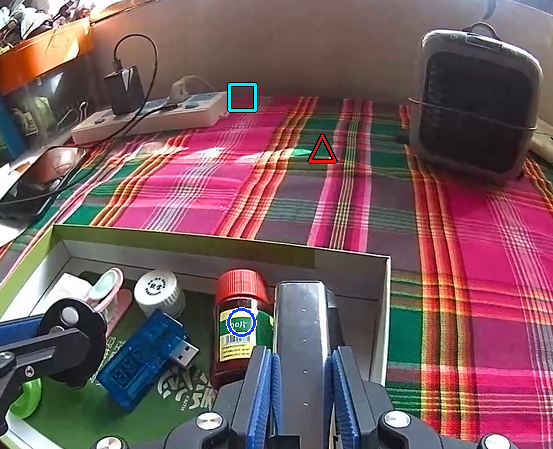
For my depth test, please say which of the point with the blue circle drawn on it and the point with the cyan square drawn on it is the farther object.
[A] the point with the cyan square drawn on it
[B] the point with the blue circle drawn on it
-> A
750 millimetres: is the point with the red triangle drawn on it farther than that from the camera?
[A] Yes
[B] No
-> B
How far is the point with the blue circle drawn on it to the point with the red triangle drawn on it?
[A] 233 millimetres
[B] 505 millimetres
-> A
